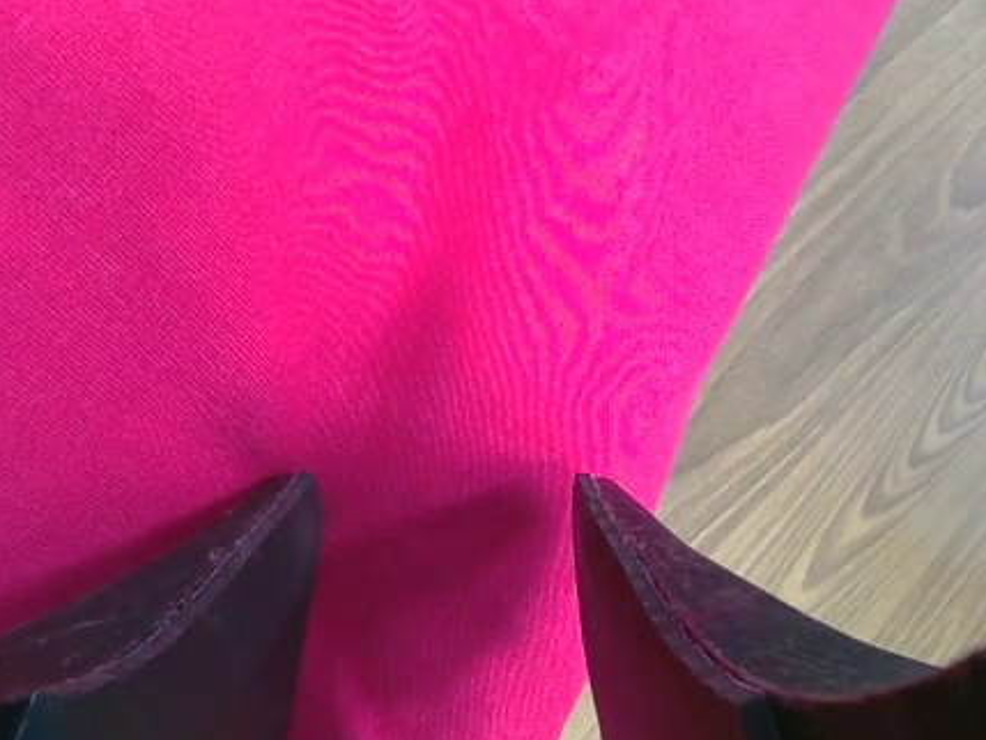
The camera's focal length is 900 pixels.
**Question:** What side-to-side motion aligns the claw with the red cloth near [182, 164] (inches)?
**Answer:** left 1.4 inches

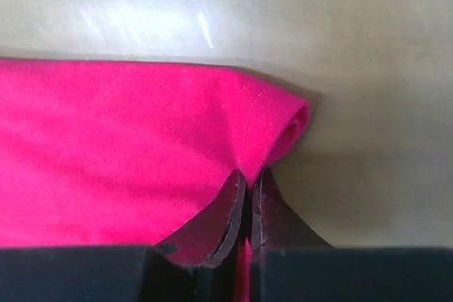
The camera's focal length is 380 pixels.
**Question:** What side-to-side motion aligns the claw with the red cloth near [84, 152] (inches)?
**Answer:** left 2.7 inches

